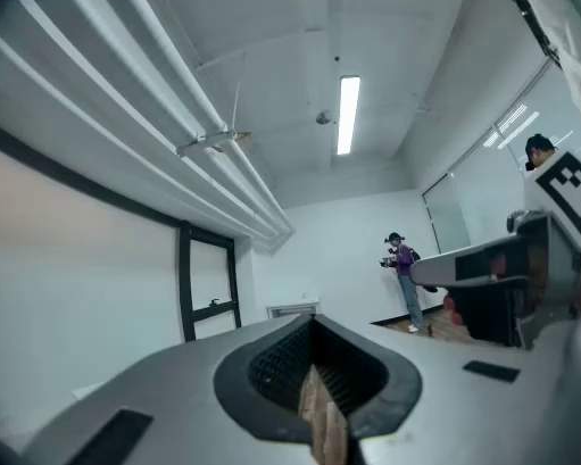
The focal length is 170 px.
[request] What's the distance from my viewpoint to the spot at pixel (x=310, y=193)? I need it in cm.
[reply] 359.0 cm.
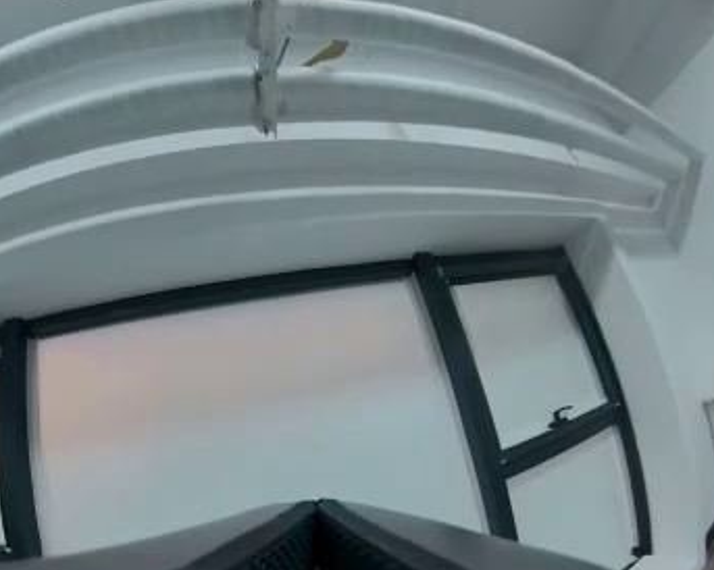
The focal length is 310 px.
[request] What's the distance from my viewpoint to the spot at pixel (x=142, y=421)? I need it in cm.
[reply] 87.9 cm.
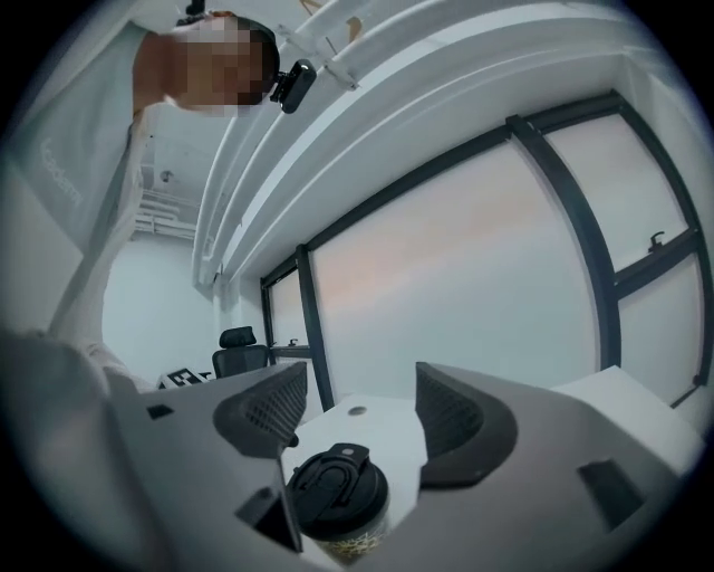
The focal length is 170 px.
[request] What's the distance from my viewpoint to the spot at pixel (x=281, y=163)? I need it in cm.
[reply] 88.3 cm.
